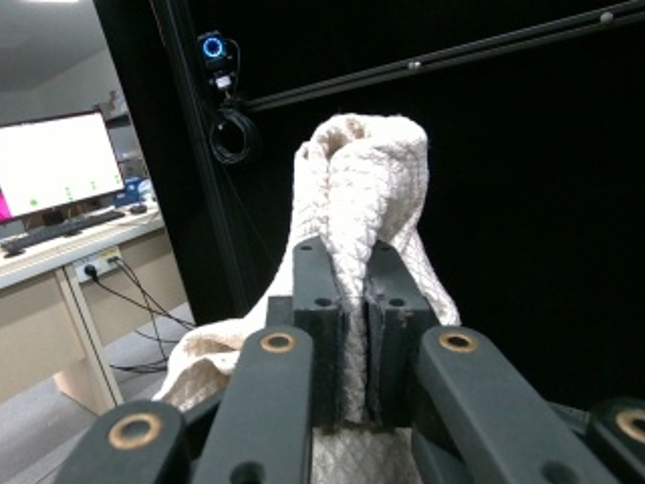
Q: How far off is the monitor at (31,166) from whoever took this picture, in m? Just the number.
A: 1.647
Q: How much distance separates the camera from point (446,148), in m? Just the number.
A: 1.049
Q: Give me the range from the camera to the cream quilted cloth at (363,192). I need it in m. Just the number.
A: 0.109
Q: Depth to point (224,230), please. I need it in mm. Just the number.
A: 1482
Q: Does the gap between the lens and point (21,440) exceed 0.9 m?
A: yes
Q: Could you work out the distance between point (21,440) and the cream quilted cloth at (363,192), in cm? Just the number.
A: 215.0
